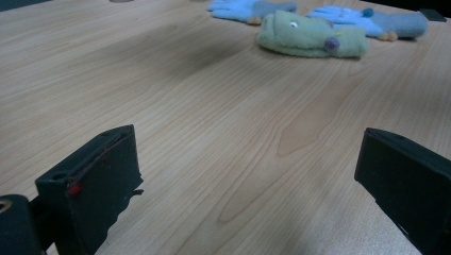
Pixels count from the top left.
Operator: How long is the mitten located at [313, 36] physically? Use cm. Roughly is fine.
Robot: 11
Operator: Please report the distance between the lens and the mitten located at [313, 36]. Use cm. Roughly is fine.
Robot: 24
